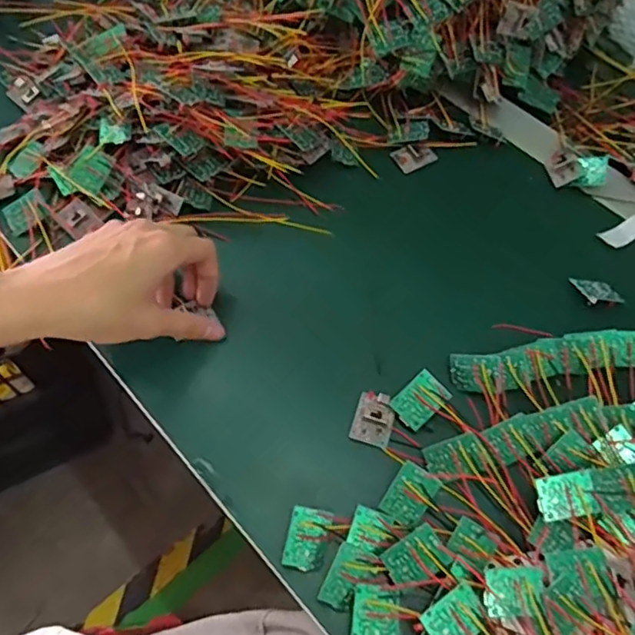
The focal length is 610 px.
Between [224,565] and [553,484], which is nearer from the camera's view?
[553,484]

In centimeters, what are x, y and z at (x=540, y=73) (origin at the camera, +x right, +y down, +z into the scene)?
(21.8, -24.0, 59.6)

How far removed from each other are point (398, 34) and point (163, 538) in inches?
36.04

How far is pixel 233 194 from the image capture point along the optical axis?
1.710ft

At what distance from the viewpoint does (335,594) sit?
35.7 centimetres

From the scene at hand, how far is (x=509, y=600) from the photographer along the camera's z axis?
0.345 meters

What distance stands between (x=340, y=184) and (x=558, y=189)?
0.621 ft

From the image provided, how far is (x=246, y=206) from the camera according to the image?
1.697 ft

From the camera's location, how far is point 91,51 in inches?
20.62

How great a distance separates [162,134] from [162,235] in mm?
130

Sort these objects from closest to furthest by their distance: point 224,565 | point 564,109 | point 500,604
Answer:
point 500,604, point 564,109, point 224,565

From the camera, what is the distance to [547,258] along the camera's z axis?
0.495 m

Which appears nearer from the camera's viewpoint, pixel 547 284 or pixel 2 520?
pixel 547 284

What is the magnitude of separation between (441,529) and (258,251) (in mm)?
249

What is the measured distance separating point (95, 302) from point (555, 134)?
439 millimetres

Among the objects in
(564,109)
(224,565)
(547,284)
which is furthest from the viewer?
(224,565)

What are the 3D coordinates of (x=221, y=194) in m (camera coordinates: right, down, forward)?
(-0.082, -0.105, 0.519)

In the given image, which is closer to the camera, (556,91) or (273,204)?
(273,204)

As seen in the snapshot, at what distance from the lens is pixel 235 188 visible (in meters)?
0.522

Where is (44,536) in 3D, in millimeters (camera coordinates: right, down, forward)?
(-487, 391, 1084)

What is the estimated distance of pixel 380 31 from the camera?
52.4cm

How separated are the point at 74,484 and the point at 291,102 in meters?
0.894

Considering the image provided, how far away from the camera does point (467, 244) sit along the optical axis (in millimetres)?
508
